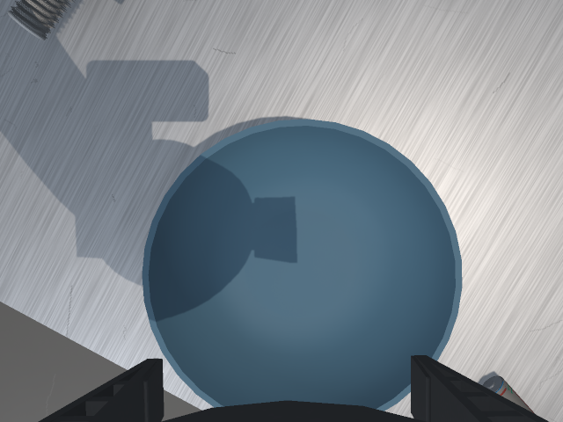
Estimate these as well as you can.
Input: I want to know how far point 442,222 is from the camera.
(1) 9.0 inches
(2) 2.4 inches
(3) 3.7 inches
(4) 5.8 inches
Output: 1
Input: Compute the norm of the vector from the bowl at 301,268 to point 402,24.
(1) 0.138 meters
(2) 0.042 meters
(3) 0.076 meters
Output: 1
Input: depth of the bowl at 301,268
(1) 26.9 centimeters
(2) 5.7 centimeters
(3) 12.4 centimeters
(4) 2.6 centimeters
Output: 1
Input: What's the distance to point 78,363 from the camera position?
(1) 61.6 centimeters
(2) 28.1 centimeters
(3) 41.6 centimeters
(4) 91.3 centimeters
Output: 2
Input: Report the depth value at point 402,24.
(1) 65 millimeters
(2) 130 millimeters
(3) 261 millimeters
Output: 3
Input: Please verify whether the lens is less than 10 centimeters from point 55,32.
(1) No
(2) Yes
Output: 1
